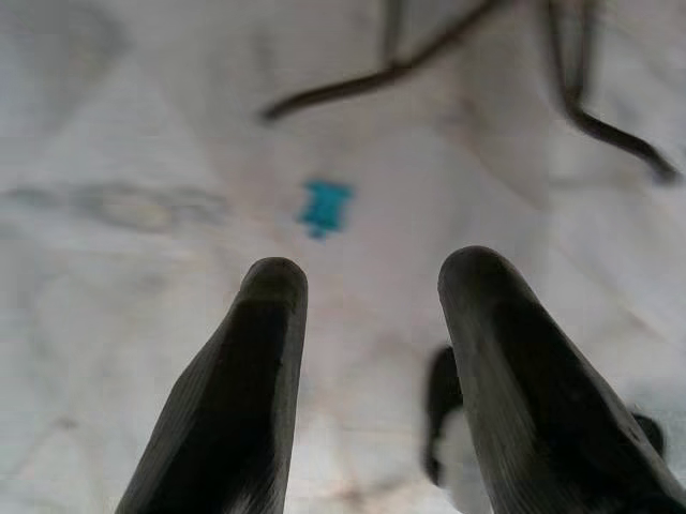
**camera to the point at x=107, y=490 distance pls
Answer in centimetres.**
Approximately 65.5 centimetres.

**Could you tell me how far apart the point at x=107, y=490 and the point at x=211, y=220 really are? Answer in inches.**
approx 17.2 inches

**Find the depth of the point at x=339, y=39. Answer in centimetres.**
I'd say 76.8 centimetres.

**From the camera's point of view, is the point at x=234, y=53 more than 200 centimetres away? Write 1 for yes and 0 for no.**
0

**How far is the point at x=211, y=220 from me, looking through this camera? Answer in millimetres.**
699 millimetres, roughly.

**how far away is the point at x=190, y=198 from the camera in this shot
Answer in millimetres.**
The camera is 712 millimetres from the point at x=190, y=198.

